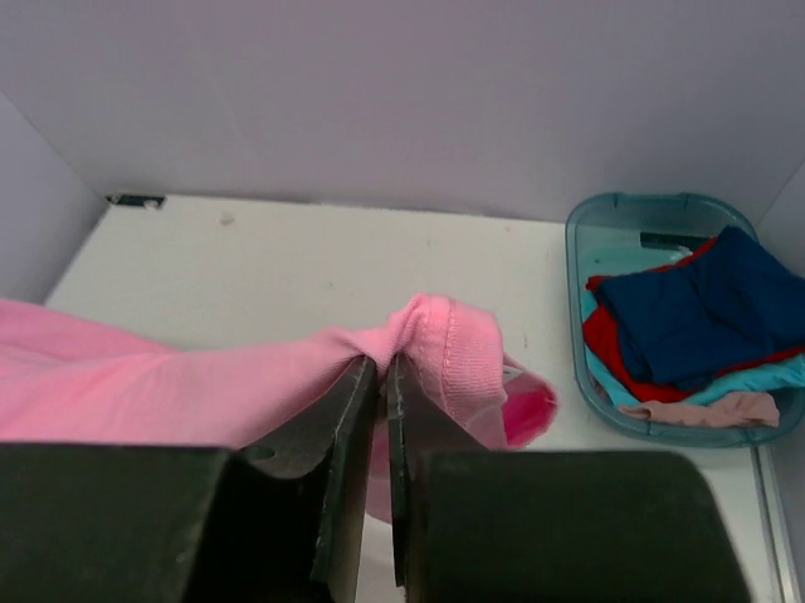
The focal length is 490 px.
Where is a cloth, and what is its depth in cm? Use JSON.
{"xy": [742, 408], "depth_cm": 53.6}
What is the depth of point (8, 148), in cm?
82.1
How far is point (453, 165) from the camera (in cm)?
77.1
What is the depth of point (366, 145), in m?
0.77
